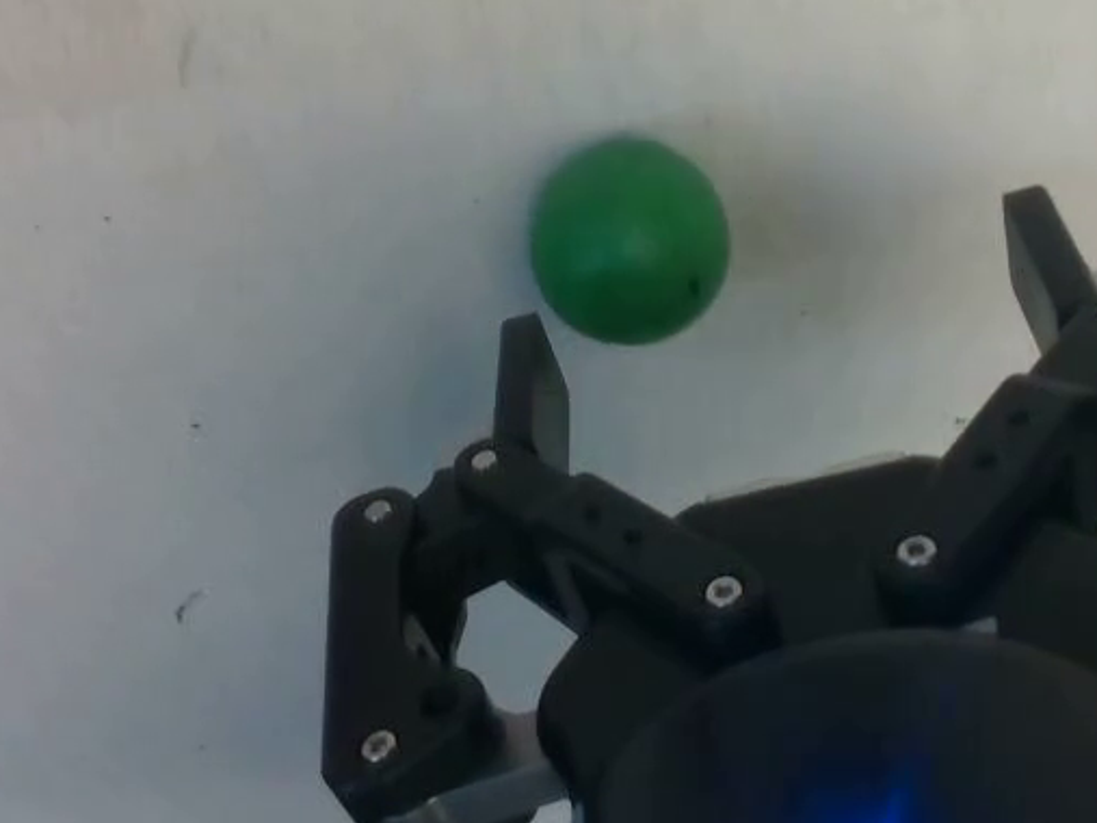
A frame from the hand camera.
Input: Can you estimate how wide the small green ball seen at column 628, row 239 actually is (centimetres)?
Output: 4.1 centimetres.
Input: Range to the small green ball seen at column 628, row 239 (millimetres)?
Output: 261 millimetres.
